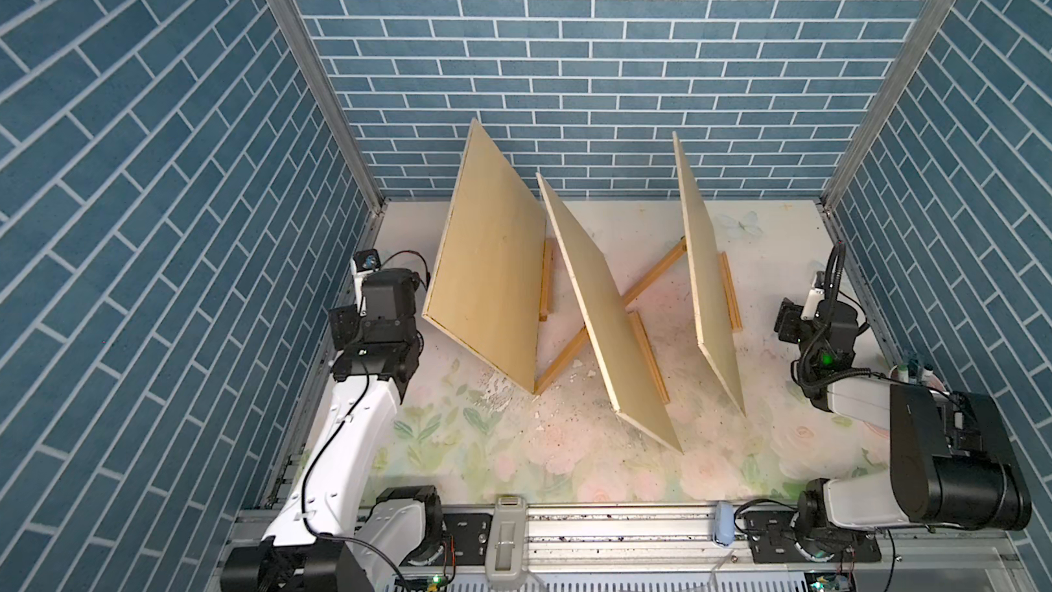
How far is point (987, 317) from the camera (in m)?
0.79
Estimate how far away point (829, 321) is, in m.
0.71
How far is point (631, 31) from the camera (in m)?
0.93
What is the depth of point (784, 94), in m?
1.03
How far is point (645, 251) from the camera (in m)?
1.15
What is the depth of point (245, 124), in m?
0.80
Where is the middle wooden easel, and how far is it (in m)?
(544, 310), 0.966 m
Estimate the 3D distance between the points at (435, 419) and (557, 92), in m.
0.70
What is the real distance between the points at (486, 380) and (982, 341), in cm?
87.4
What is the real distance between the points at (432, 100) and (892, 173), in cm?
101.2
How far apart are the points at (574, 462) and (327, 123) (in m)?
0.88
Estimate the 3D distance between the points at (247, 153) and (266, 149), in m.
0.06
